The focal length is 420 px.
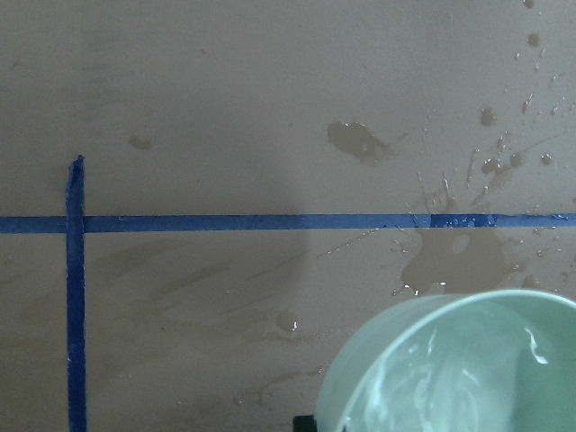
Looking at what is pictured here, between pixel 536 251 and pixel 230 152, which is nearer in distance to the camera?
pixel 230 152

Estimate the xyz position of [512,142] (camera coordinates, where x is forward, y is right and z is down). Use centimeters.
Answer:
(31.4, 16.8, -5.7)

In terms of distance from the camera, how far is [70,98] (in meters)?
0.245

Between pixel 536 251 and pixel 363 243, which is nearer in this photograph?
pixel 363 243

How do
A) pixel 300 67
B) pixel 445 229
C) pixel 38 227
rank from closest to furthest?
pixel 38 227, pixel 300 67, pixel 445 229

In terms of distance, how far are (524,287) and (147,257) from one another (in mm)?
276

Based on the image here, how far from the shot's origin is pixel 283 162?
0.275 metres

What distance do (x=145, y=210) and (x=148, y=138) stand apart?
0.044m

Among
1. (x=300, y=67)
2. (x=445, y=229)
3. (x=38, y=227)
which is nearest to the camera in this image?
(x=38, y=227)

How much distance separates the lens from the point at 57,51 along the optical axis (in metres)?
0.243

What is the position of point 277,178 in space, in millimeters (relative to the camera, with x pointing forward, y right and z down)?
(275, -7, -26)

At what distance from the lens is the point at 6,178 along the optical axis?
0.239 meters

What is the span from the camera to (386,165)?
292 mm

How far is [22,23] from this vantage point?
239mm

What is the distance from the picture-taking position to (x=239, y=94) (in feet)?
0.878

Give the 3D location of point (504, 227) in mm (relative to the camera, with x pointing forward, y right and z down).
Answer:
(314, 162, 7)

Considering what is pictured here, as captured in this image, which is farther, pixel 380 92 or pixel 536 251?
pixel 536 251

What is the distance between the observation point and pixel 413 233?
29.8cm

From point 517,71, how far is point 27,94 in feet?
1.092

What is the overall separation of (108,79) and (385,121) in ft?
0.592

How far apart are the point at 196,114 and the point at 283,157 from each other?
61 mm

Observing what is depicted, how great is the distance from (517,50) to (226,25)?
0.217 m

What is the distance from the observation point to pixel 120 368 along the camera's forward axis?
0.837ft
